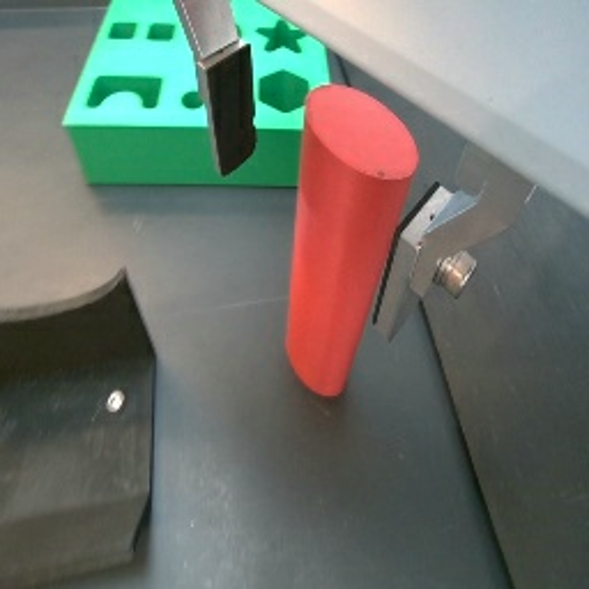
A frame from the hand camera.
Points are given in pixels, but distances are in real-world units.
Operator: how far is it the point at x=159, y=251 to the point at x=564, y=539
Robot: Estimated: 308 mm.
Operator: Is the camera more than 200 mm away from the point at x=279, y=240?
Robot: Yes
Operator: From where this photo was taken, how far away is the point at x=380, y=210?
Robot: It's roughly 143 mm from the lens.
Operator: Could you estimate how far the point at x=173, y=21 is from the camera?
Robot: Depth: 375 mm.
